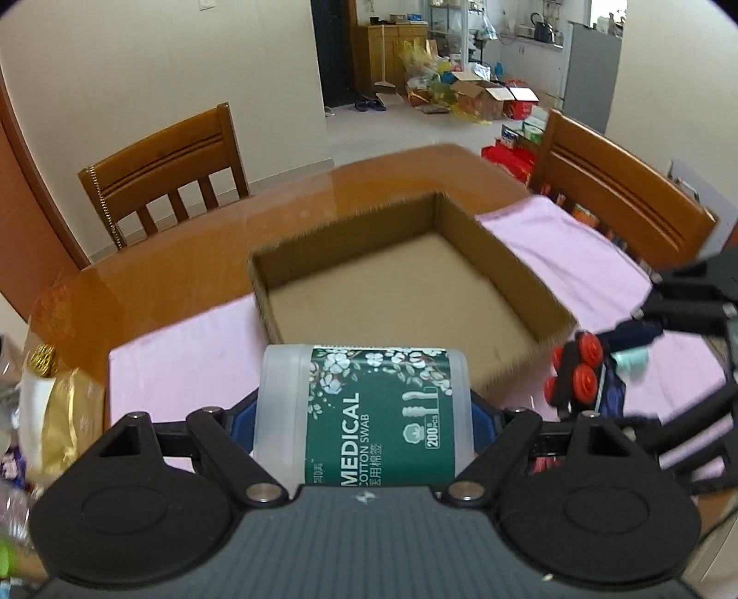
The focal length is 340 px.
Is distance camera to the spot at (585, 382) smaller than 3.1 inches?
nope
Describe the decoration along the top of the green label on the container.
White flowers with leaves
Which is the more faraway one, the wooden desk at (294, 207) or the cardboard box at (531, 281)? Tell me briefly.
The wooden desk is the more distant one.
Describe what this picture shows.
A black gripper holds a clear container of medical cotton swabs above a wooden table with an open cardboard box on a pink cloth, with chairs and a cluttered room behind.
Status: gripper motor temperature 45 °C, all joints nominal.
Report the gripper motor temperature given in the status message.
45 °C
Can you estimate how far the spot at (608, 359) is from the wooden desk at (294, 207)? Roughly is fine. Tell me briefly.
Looks like 19 inches.
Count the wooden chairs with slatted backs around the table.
Two
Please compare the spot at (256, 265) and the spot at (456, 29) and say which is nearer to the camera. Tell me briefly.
The nearer one is the spot at (256, 265).
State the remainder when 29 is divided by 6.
The remainder is 5.
